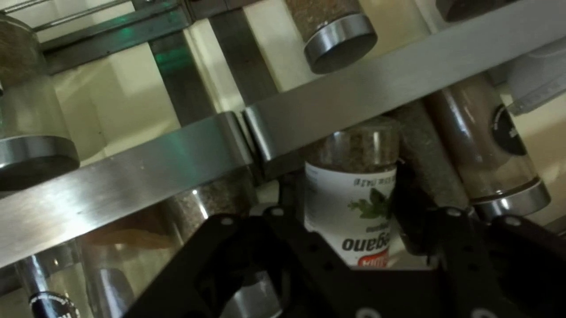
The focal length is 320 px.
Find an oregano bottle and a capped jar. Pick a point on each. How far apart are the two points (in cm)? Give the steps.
Oregano bottle: pixel (349, 216), depth: about 14.6 cm
Capped jar: pixel (490, 146), depth: about 18.0 cm
Gap in the image plane: about 9.1 cm
Depth gap = 18.0 - 14.6 = 3.4 cm
Distance = sqrt(gap in the image plane^2 + depth gap^2) = sqrt(9.1^2 + 3.4^2) = 9.7 cm
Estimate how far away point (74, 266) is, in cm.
15.6
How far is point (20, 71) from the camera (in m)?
0.175
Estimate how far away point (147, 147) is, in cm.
13.0
